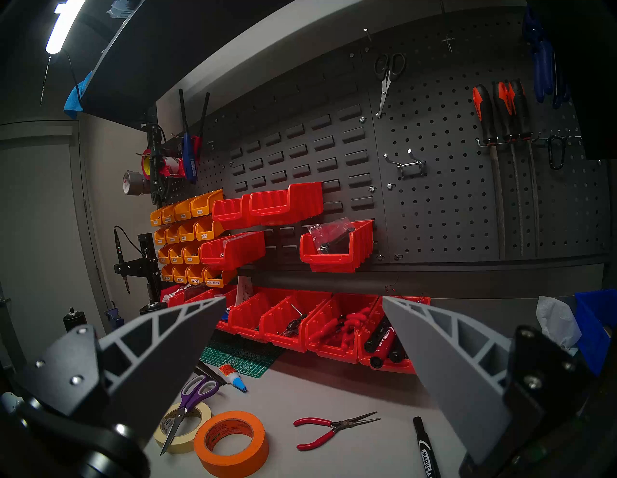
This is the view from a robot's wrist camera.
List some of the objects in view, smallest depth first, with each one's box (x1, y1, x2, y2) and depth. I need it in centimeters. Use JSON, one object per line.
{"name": "orange tape roll", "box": [194, 411, 269, 478], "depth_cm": 27.6}
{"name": "beige masking tape roll", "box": [153, 402, 212, 453], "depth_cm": 31.7}
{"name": "red handled pliers", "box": [293, 412, 381, 451], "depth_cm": 35.3}
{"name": "black handled scissors", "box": [374, 53, 406, 119], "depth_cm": 39.4}
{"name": "red plastic bin", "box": [300, 220, 373, 273], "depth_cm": 43.3}
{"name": "red plastic bin", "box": [357, 296, 430, 374], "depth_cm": 43.9}
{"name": "purple handled scissors", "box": [160, 375, 220, 455], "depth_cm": 44.6}
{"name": "red plastic bin", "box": [249, 182, 323, 226], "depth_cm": 46.4}
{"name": "glue bottle", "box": [219, 364, 247, 392], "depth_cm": 50.5}
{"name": "red plastic bin", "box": [212, 194, 260, 230], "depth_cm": 51.2}
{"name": "red plastic bin", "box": [260, 290, 332, 352], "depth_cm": 51.7}
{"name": "red plastic bin", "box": [304, 293, 378, 363], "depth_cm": 54.2}
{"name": "red plastic bin", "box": [229, 287, 296, 341], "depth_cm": 57.5}
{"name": "red plastic bin", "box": [199, 231, 265, 270], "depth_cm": 57.6}
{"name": "green cutting mat", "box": [201, 330, 284, 378], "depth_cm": 60.2}
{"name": "red plastic bin", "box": [184, 285, 237, 332], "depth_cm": 67.7}
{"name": "orange plastic bin", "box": [190, 189, 223, 217], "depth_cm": 74.1}
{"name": "orange plastic bin", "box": [193, 216, 225, 241], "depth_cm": 75.6}

